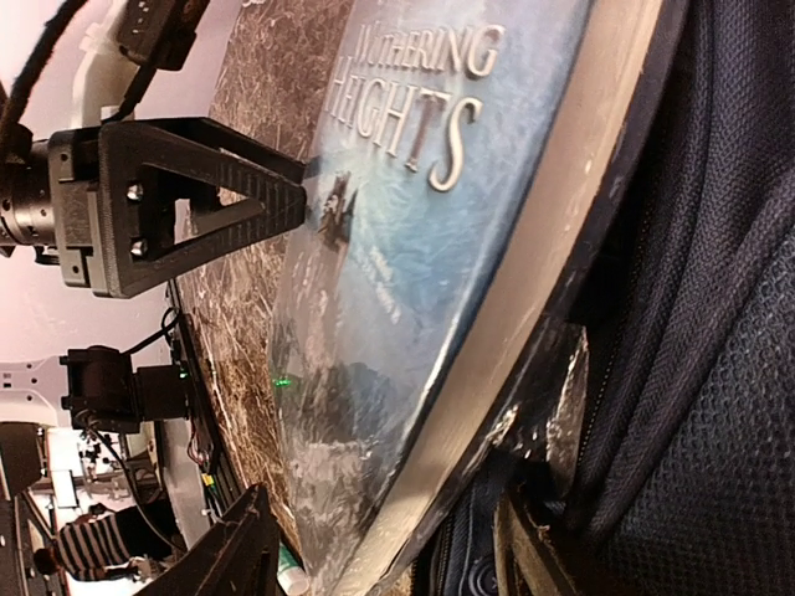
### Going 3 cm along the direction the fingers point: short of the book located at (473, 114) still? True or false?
false

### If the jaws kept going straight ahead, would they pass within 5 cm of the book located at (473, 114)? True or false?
false

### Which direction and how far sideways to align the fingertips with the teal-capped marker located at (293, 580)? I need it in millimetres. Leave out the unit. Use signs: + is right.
-63

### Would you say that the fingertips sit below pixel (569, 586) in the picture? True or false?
false

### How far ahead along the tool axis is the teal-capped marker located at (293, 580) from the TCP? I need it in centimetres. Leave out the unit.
7.1

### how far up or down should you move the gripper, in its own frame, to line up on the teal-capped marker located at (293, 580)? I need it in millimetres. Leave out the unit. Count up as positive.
-186

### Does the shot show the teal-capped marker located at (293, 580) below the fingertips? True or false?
true

